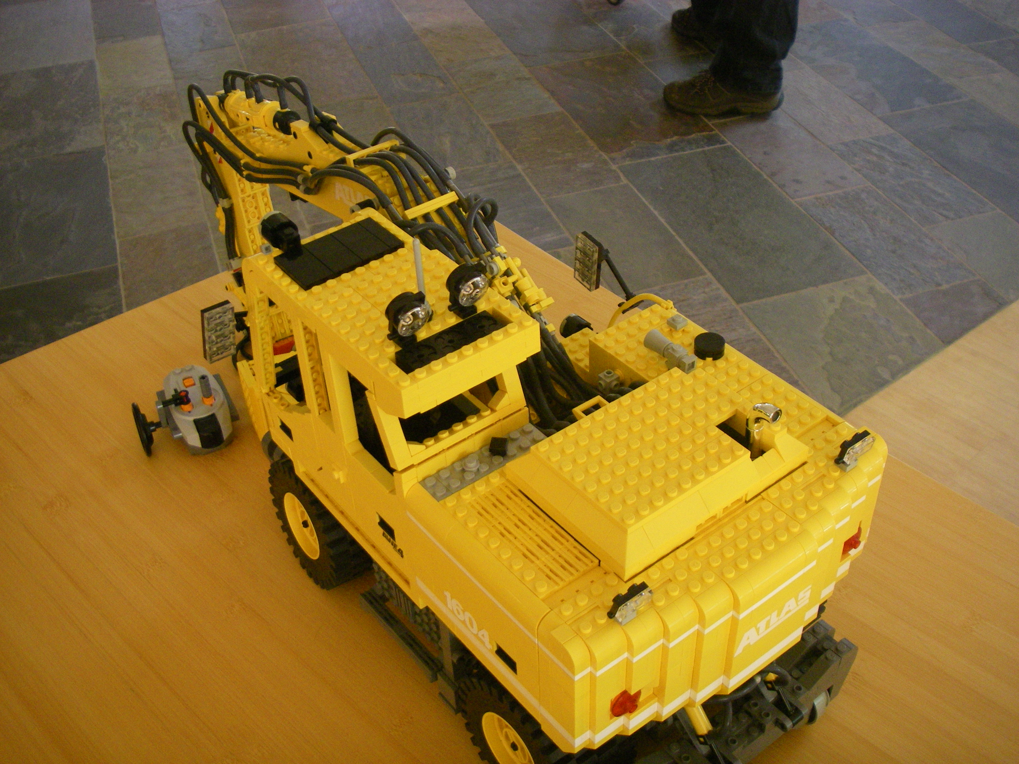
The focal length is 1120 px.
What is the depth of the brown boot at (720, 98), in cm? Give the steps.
Edge pixels: (663, 92), (782, 92)
Actual span ≈ 30.9 cm
Span in pixels = 782 - 663 = 119 px
Distance from the camera = focal length · actual span / span in pixels = 1120 · 30.9 / 119 = 290.8 cm
